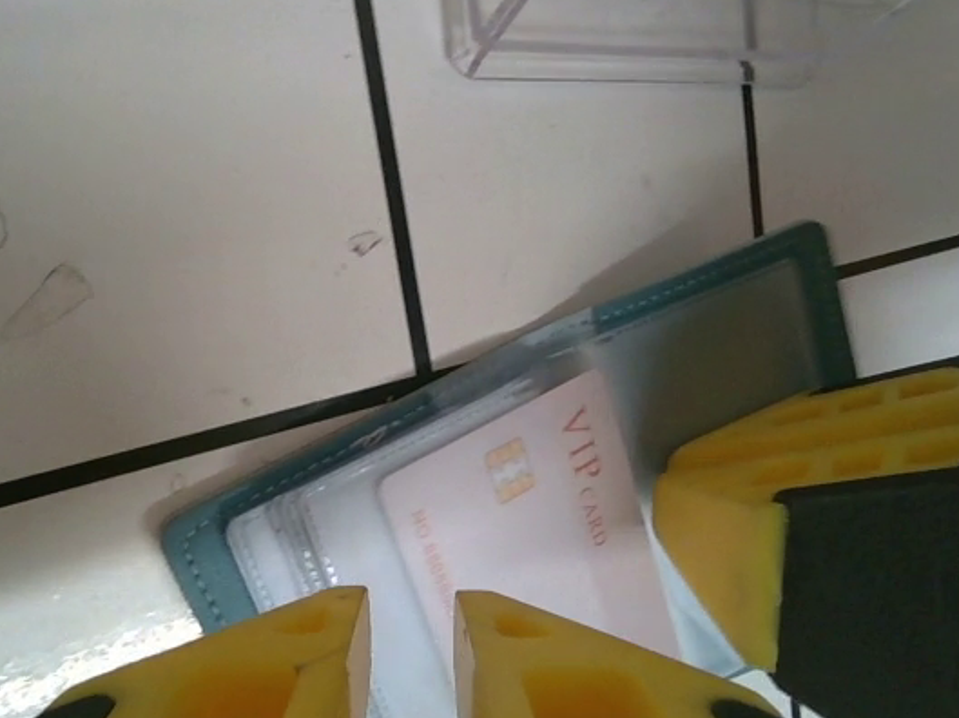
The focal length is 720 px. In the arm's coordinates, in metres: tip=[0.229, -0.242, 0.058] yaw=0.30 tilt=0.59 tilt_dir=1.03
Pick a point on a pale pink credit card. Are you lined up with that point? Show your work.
Pale pink credit card: at (533, 503)
Where the gripper would land: (311, 532)
Error right in the image ≈ 0.045 m
Error up in the image ≈ 0.001 m
Image right, in the arm's axes = (cos(yaw), sin(yaw)) = (cos(0.30), sin(0.30)) = (0.955, 0.296)
Image up, in the arm's axes = (-sin(yaw), cos(yaw)) = (-0.296, 0.955)
Move = error right × image right + error up × image up = 0.045 × (0.955, 0.296) + 0.001 × (-0.296, 0.955) = (0.043, 0.014) m
New position = tip + move = (0.229, -0.242) + (0.043, 0.014) = (0.272, -0.228) m
Distance to move = √(0.043² + 0.014²) = 0.045 m
Lined up (within 0.02 m)? 0.045 ≥ 0.02, so no
